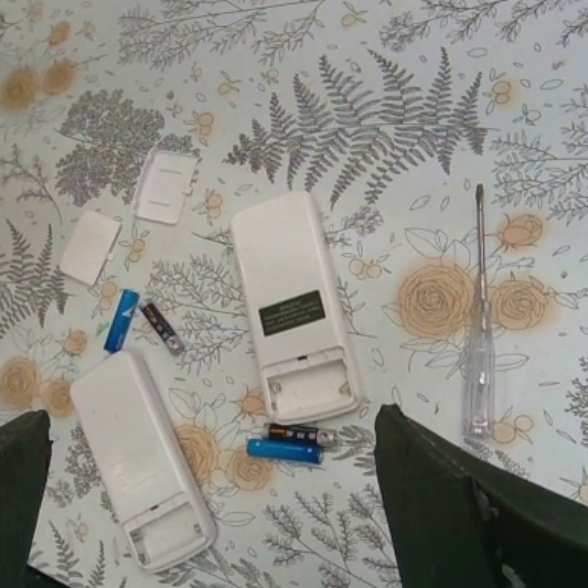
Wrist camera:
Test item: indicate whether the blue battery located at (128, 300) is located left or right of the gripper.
left
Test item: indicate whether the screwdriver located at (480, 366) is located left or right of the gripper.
right
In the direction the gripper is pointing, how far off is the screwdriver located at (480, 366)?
about 11.3 centimeters
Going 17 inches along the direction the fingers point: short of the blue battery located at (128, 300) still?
no
